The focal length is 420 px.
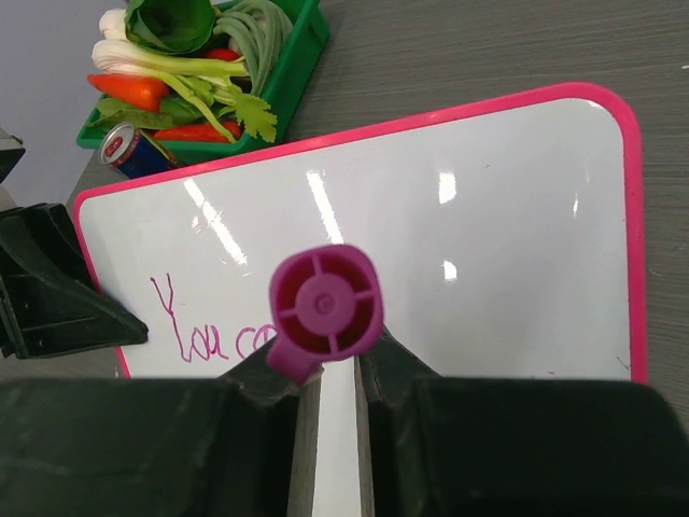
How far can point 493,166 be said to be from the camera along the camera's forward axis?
0.611 feet

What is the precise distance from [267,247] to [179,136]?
0.347 meters

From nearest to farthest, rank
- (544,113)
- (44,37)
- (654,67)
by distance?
1. (544,113)
2. (654,67)
3. (44,37)

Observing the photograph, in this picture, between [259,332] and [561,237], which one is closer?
[561,237]

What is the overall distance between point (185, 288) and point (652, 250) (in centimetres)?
32.8

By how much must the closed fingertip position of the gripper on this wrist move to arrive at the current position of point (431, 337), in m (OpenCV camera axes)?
(0.047, 0.023, 0.070)

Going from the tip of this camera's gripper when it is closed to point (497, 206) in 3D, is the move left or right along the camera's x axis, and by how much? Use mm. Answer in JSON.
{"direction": "right", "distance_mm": 71}

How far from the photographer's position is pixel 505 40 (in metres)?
0.419

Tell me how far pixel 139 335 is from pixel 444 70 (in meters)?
0.383

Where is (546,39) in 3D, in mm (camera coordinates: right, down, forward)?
(191, -209, 398)

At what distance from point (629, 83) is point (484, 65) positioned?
0.129m

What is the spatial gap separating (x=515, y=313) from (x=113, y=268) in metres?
0.278

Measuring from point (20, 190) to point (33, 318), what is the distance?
53.1 centimetres

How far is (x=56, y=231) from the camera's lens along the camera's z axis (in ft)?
1.035

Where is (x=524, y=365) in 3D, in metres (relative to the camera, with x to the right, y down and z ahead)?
(0.085, 0.051, 0.201)

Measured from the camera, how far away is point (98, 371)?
0.510 m

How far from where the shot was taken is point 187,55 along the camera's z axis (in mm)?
509

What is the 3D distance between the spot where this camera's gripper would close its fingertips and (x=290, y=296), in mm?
84

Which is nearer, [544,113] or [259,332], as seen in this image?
[544,113]

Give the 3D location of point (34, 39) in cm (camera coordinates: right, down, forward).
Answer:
(-50.2, -35.2, 67.3)

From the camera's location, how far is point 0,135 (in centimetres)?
27.8

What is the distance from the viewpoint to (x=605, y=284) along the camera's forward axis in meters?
0.177

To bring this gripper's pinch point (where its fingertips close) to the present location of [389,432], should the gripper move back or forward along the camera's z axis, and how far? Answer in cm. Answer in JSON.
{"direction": "back", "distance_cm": 9.9}

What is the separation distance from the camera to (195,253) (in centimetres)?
27.8

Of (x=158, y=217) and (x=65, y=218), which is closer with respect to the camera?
(x=158, y=217)

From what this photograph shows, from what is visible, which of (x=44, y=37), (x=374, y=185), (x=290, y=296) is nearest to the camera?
(x=290, y=296)

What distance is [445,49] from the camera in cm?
45.0
